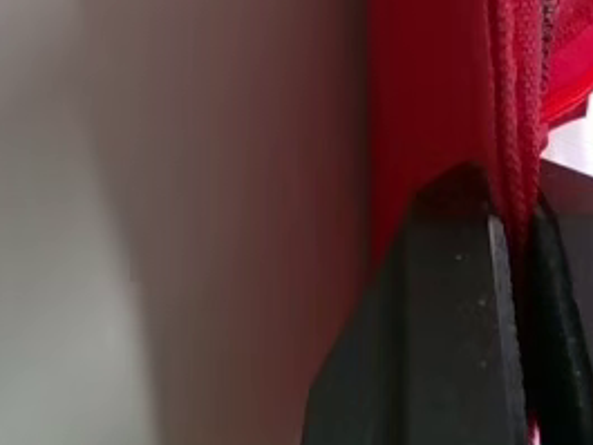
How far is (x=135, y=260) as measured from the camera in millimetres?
106

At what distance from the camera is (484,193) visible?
0.08m

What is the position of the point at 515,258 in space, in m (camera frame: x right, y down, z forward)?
(0.020, 0.003, 0.078)

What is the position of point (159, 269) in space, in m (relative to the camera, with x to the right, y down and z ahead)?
(-0.016, 0.005, 0.110)

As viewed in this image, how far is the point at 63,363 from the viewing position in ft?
0.32

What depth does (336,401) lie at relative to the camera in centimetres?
6.6

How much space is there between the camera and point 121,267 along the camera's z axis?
105mm

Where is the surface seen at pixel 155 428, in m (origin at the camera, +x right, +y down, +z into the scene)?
(-0.016, 0.024, 0.110)

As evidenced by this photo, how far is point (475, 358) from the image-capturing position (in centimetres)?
6.4

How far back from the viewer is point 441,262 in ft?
0.23

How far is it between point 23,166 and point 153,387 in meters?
0.03

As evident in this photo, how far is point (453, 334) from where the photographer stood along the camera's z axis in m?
0.07

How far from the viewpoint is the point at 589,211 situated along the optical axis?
0.07 metres
